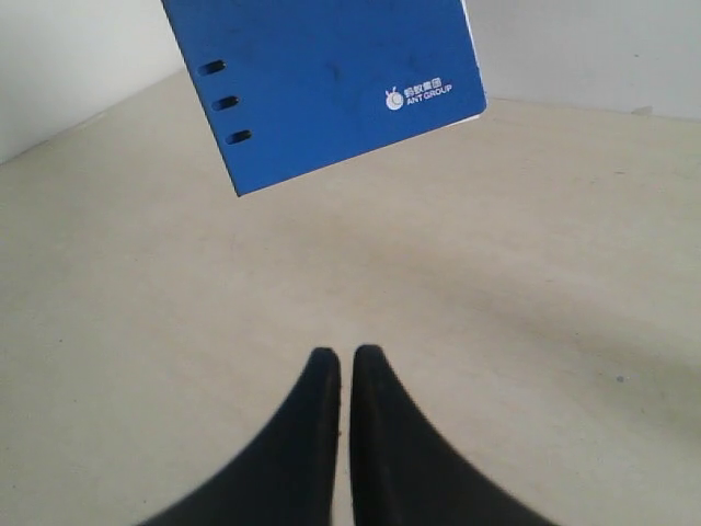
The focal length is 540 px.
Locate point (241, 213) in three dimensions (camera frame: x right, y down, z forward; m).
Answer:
(-0.122, -0.031, 0.614)

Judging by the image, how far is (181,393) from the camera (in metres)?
0.42

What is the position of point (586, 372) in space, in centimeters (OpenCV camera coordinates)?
(16.0, 8.8, 36.6)

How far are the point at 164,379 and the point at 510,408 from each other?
10.52 inches

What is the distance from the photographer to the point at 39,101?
0.87m

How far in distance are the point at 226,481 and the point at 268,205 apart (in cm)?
55.7

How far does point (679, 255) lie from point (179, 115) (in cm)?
74.0

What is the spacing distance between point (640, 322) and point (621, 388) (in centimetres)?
6.1

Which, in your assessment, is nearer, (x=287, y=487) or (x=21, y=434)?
(x=287, y=487)

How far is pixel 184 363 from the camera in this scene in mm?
447

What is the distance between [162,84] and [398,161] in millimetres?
604

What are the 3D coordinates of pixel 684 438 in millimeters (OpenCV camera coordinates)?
(196, 116, 318)

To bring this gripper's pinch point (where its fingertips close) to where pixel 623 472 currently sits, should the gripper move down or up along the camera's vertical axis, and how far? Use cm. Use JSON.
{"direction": "down", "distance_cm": 10.0}

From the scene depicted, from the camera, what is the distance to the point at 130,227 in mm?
637

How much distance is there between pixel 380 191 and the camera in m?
0.59

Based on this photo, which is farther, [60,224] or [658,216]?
[60,224]

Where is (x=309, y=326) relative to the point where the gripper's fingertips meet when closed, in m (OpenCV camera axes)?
(-0.032, 0.040, 0.332)

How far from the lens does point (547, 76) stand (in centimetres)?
64.9

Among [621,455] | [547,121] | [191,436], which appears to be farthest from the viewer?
[547,121]

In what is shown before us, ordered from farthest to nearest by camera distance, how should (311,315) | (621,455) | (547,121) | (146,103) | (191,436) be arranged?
1. (146,103)
2. (547,121)
3. (311,315)
4. (191,436)
5. (621,455)

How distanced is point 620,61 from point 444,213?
10.30 inches

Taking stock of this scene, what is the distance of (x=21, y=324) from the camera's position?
0.53m

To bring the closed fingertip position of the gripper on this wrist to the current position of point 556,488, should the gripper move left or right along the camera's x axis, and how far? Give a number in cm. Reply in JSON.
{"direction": "right", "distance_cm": 11.9}

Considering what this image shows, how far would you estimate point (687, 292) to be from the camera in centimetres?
40.2

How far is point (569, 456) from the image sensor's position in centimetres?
32.4

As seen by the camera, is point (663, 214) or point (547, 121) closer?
point (663, 214)

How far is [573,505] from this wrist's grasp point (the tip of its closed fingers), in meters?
0.25
